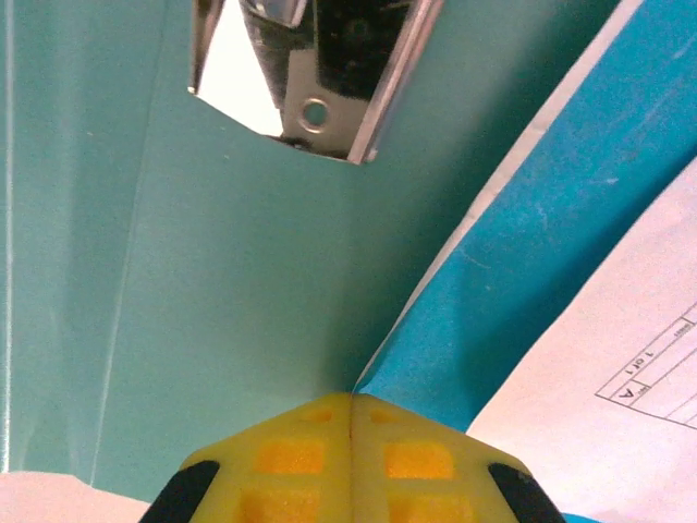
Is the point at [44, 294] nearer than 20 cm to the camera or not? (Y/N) Y
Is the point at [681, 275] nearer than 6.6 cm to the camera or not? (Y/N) N
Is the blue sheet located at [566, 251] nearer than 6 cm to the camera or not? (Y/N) N
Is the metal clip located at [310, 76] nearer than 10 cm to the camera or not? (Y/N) Y
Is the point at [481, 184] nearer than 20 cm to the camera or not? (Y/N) Y
